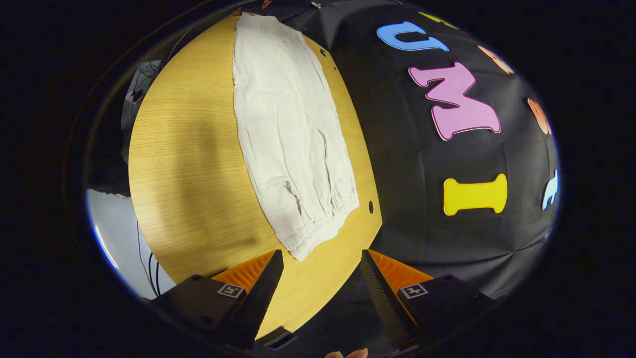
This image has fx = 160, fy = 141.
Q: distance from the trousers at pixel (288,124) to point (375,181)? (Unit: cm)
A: About 67 centimetres.
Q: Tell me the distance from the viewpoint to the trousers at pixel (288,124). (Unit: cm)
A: 26 centimetres from the camera.
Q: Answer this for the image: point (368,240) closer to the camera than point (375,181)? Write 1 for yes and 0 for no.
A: 1
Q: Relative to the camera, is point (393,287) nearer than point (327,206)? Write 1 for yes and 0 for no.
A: 1
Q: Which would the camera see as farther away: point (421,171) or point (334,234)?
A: Point (421,171) sits farther back.
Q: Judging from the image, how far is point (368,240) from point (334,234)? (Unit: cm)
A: Approximately 33 centimetres.
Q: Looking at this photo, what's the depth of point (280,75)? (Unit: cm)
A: It's 25 centimetres away.
